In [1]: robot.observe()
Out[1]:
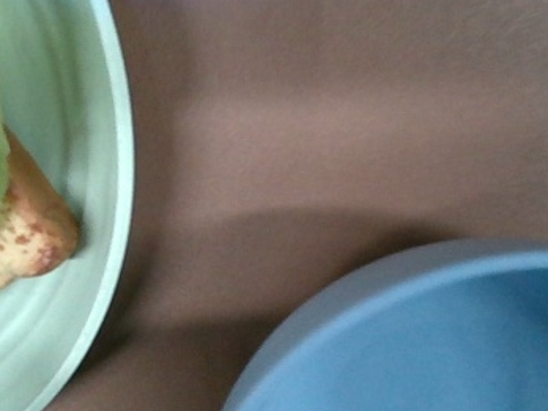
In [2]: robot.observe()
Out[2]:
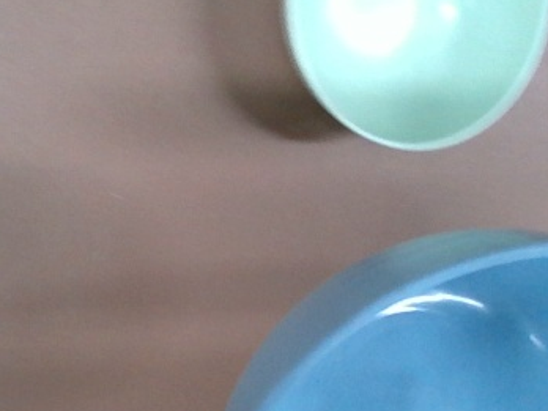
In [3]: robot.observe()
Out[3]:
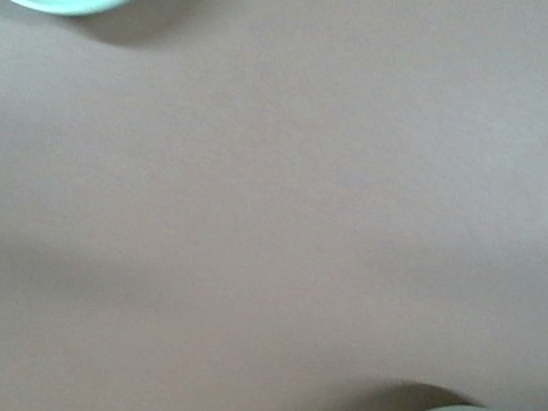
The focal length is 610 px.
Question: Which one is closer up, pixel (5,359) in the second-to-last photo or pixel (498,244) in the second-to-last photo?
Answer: I'd say pixel (498,244) in the second-to-last photo.

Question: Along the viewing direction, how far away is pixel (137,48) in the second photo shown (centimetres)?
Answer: 30.8 cm or so.

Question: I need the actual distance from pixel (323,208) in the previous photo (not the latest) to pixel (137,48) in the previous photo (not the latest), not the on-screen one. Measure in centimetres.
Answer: Close to 13.4 cm.

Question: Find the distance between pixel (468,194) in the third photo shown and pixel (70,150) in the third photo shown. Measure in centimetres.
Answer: approx 25.4 cm

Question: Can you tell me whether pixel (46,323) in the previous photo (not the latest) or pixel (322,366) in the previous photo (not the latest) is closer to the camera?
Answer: The closer one is pixel (322,366) in the previous photo (not the latest).

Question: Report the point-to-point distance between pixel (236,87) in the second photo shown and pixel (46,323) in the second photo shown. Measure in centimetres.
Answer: Around 16.1 cm.

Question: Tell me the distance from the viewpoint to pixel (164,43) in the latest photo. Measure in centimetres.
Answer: I'd estimate 38.1 cm.

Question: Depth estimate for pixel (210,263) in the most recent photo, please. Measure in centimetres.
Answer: Its depth is about 39.6 cm.

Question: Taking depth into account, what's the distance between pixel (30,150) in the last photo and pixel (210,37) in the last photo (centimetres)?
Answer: They're about 13.3 cm apart.

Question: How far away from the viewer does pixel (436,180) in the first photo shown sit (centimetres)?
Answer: Its depth is about 16.1 cm.

